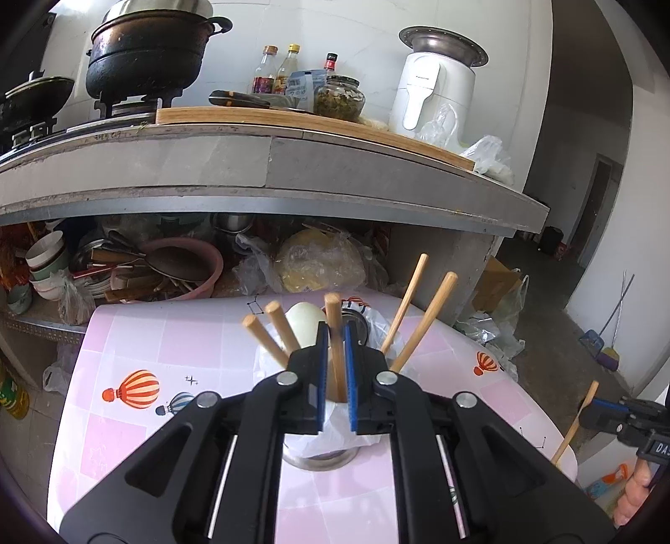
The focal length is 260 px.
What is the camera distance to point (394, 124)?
0.632 meters

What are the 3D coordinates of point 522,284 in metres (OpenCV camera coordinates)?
(0.993, 0.097, 1.114)

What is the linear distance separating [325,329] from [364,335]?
107mm

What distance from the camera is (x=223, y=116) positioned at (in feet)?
0.702

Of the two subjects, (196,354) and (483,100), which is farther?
(483,100)

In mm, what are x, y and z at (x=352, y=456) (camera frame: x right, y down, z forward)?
(18, 226, 243)

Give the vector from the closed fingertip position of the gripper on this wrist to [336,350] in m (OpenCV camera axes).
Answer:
(0.000, 0.009, -0.004)

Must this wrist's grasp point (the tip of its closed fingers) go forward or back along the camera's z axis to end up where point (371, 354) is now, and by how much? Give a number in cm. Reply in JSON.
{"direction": "back", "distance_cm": 3.6}

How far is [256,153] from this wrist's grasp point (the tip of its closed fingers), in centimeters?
20.4

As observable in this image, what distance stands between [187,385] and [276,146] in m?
0.316

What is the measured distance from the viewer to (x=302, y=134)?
0.797 feet

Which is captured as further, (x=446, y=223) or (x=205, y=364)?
(x=446, y=223)

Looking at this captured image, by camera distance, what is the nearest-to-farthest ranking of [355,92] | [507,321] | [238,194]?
[238,194]
[355,92]
[507,321]

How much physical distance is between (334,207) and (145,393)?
369 mm

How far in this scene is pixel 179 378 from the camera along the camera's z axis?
27.8 centimetres

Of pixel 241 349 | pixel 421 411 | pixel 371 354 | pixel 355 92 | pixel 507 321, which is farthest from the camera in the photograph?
pixel 507 321

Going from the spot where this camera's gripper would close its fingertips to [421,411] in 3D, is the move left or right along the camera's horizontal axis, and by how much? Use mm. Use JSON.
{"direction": "right", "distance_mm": 24}

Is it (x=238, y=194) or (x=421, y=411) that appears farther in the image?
(x=238, y=194)

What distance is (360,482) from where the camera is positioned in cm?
21.7

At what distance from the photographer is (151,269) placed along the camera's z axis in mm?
459

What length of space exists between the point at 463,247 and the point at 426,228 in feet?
0.360

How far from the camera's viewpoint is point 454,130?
422 millimetres

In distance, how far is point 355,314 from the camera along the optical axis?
0.226 m

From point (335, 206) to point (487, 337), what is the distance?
0.651 meters

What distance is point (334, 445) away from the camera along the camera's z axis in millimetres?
167

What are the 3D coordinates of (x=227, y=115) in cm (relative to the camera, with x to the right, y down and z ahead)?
(-11.3, -15.6, 21.5)

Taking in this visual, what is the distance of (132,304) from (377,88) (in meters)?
0.901
